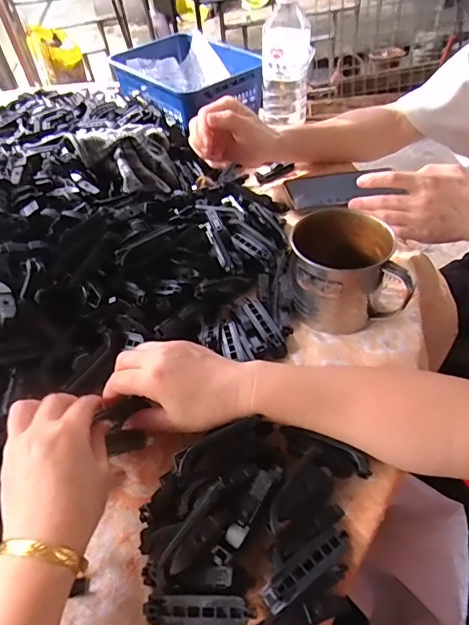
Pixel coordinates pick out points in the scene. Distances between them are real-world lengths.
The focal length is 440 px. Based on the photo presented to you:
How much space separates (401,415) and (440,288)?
273 mm

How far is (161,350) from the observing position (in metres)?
0.36

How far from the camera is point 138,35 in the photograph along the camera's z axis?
2439mm

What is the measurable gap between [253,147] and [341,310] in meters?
0.25

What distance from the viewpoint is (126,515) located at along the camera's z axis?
1.120 feet

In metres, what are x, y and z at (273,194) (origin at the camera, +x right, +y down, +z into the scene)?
(0.053, -0.161, 0.594)

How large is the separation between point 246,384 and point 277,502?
0.288ft

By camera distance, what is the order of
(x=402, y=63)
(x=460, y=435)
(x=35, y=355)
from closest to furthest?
1. (x=460, y=435)
2. (x=35, y=355)
3. (x=402, y=63)

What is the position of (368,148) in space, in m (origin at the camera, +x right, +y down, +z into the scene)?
(0.192, -0.235, 0.627)

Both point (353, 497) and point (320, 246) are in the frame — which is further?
point (320, 246)

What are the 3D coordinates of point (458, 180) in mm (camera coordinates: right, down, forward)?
(250, -147, 489)

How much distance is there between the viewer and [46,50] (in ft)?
5.46

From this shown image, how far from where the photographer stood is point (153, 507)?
0.33 m

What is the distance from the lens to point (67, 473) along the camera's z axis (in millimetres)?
284

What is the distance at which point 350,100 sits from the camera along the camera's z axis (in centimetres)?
177.2

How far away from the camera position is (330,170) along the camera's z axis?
63.3cm

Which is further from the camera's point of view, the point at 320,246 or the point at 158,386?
the point at 320,246

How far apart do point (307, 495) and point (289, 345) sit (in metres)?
0.15

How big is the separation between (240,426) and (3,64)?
6.317 feet

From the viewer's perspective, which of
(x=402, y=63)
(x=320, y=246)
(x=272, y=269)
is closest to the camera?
(x=320, y=246)

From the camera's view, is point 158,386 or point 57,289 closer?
point 158,386

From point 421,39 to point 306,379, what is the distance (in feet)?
5.53

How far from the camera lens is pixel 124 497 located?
0.35 metres
